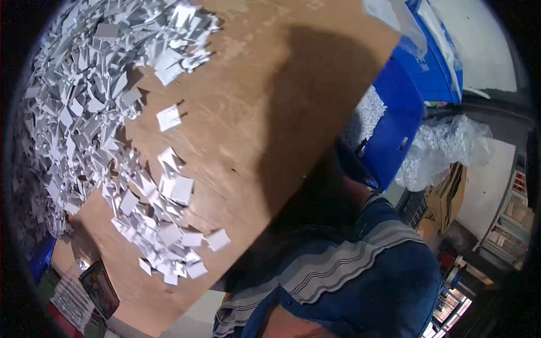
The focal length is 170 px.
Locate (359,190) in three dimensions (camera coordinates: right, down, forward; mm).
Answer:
(281, 70, 519)

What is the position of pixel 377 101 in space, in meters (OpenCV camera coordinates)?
(0.641, -0.421, 0.878)

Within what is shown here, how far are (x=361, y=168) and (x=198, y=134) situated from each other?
2.746ft

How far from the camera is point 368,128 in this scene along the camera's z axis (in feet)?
2.95

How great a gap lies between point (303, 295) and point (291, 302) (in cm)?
2.5

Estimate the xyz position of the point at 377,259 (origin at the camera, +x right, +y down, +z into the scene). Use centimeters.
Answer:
(15.8, 13.8, 20.3)

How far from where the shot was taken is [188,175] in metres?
0.19

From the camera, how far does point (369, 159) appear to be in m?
0.84

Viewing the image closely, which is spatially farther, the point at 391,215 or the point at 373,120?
the point at 373,120

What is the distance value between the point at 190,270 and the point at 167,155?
178mm

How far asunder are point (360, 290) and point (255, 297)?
0.639 ft

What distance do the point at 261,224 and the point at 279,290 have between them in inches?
5.75

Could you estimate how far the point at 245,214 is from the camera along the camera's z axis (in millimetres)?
223

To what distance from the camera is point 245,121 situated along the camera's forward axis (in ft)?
0.65

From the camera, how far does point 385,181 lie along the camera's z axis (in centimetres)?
72.5

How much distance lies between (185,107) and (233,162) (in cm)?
8.9

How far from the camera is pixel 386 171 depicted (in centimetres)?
74.6

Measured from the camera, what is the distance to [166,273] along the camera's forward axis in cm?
19.4

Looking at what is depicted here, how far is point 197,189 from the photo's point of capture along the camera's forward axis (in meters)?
0.20
